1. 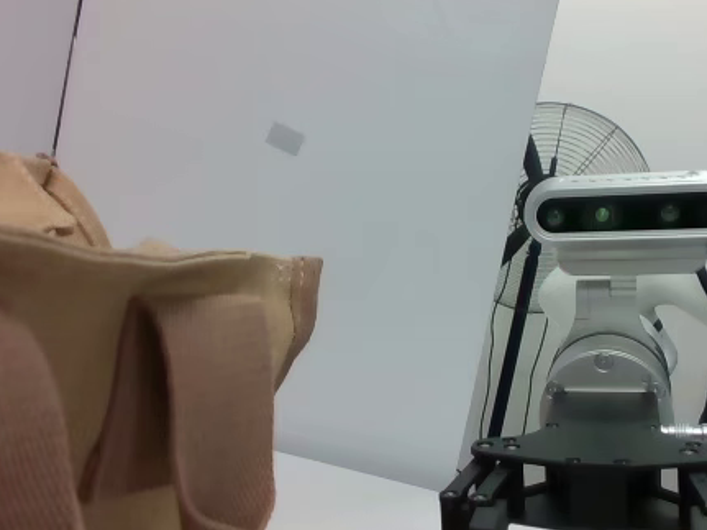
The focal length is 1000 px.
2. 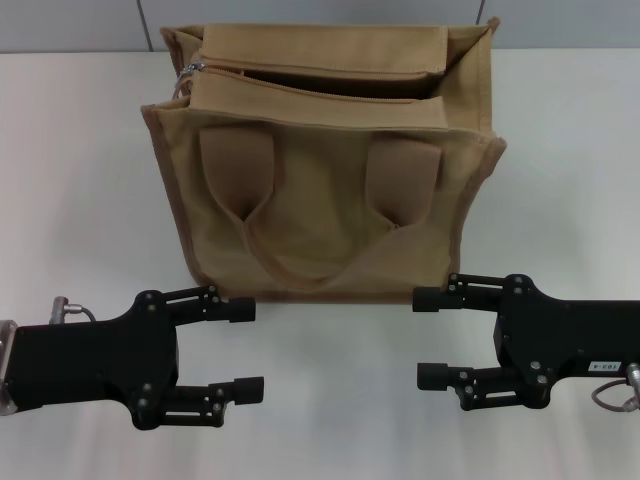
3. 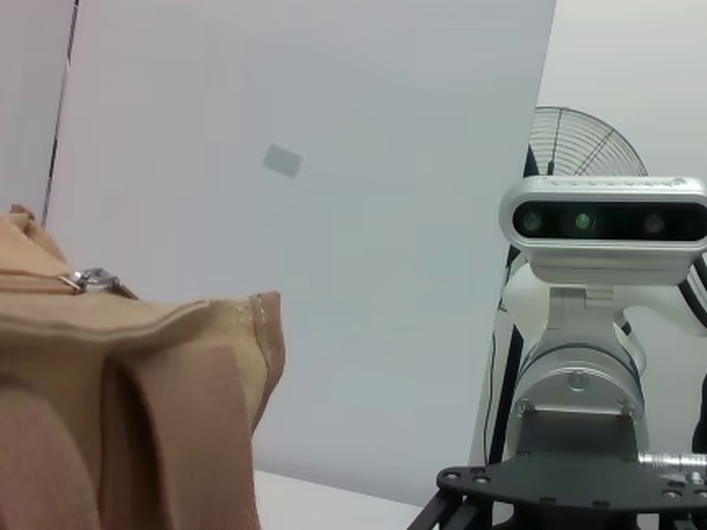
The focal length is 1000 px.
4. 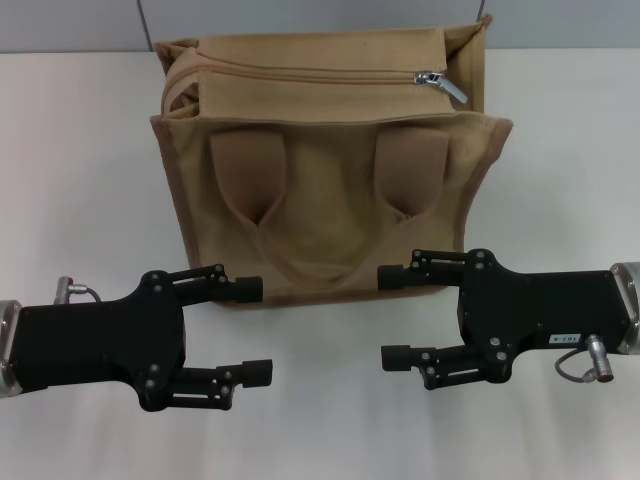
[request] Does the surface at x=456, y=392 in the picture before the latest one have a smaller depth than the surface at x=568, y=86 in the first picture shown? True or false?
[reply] true
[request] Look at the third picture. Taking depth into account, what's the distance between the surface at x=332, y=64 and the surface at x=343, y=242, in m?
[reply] 0.148 m
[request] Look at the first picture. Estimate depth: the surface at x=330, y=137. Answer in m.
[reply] 0.842 m
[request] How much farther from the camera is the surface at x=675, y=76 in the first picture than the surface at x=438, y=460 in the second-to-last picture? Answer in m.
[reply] 1.406 m
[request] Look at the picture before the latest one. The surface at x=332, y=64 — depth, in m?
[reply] 0.835 m
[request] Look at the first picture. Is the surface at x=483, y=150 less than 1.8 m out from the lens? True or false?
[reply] true
